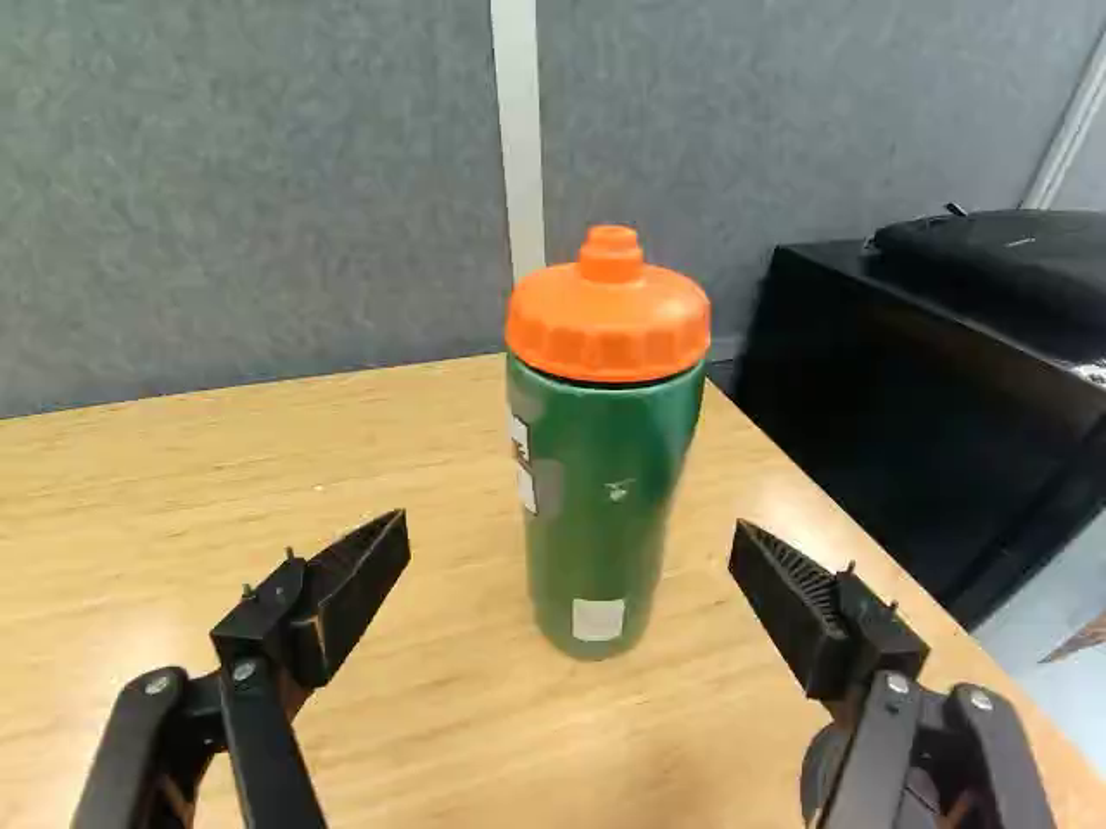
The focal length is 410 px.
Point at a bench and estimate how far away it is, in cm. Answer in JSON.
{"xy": [156, 570], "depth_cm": 27.0}
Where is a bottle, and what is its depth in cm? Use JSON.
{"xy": [602, 482], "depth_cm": 13.9}
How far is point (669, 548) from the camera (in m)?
0.286
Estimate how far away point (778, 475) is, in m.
0.342
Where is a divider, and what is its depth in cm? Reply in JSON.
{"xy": [244, 190], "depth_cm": 38.2}
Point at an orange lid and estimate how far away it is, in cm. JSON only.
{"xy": [609, 329], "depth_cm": 11.1}
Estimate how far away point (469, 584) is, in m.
0.264
